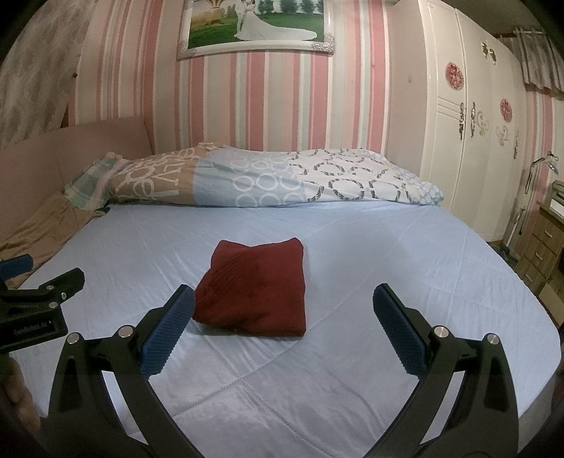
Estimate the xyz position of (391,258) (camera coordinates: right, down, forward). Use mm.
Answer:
(329, 100, 594)

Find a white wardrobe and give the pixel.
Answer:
[469, 148]

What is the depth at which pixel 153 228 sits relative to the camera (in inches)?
28.69

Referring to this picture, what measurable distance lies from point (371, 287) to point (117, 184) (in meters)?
1.24

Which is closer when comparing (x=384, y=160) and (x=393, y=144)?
(x=384, y=160)

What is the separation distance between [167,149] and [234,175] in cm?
126.4

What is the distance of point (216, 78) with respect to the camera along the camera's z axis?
1468mm

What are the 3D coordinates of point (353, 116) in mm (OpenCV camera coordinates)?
(598, -921, 1619)

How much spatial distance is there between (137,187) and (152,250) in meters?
0.51

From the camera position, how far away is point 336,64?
4.621 feet

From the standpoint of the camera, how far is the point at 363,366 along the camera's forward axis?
0.976ft

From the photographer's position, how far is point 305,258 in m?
0.60

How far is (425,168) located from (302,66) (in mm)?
1238

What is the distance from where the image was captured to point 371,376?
277 millimetres

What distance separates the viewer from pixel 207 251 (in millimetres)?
619

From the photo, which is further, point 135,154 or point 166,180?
point 135,154

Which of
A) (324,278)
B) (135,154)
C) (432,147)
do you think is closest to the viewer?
(324,278)

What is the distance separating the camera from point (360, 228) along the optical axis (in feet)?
2.48
